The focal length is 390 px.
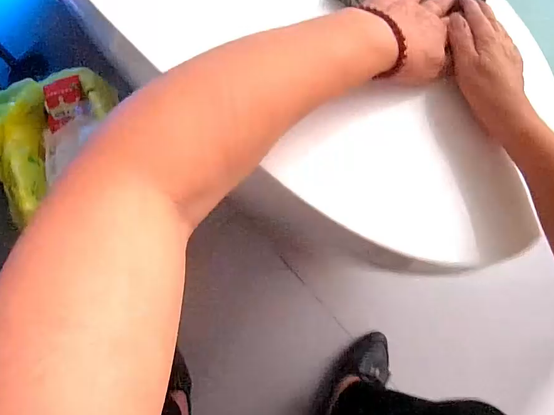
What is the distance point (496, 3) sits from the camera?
345mm

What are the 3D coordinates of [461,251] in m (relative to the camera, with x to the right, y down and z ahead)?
(0.151, 0.033, 0.289)

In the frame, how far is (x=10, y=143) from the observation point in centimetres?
43.0

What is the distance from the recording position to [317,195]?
0.907 ft

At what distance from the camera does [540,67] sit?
1.077ft

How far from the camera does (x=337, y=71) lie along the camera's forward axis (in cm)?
22.7

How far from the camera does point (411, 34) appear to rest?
0.862 ft

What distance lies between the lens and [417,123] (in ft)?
0.976

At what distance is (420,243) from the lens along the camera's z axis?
282mm

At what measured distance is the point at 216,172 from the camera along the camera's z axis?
18.7 cm
